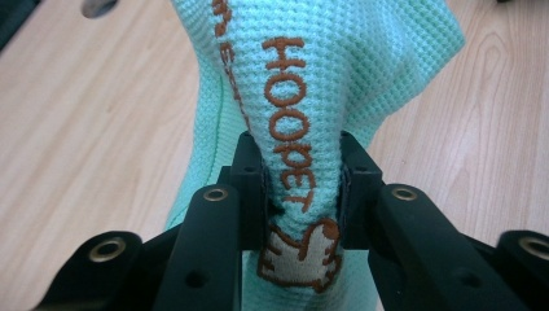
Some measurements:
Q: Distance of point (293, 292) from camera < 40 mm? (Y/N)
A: N
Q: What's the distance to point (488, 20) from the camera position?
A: 228 mm
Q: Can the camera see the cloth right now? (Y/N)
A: Y
